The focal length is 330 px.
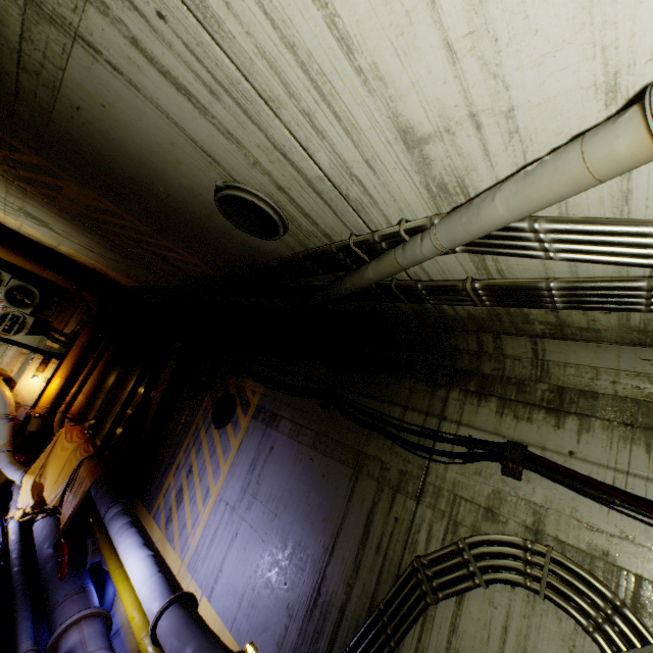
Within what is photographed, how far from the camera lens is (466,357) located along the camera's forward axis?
4.58 metres

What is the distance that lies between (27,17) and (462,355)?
5287 mm

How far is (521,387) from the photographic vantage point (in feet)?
13.2

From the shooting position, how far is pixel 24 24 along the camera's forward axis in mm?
2314

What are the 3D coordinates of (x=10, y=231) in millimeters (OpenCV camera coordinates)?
(-9551, -2885, 9875)

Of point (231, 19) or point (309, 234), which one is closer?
point (231, 19)

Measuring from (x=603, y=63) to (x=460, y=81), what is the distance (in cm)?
57

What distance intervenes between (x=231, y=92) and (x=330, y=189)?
959mm

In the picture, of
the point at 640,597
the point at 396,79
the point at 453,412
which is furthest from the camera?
the point at 453,412

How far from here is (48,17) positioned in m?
2.18

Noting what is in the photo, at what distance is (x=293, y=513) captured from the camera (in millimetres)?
5254

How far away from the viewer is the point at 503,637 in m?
3.18

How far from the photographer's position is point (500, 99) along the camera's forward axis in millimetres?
1627

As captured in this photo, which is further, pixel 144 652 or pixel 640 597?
pixel 144 652

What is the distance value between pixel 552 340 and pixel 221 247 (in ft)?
14.7

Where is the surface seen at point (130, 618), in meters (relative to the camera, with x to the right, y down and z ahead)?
(-2.96, 4.41, 4.93)

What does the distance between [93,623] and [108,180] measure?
7.30 metres

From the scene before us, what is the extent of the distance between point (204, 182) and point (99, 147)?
4.13ft

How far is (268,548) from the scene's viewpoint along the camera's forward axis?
207 inches

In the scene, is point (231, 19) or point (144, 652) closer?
point (231, 19)

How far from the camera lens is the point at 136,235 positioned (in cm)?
582

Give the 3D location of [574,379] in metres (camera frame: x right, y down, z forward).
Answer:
(2.83, 0.60, 3.72)

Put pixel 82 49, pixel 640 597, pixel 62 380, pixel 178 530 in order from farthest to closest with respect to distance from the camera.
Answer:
pixel 62 380 > pixel 178 530 > pixel 640 597 > pixel 82 49
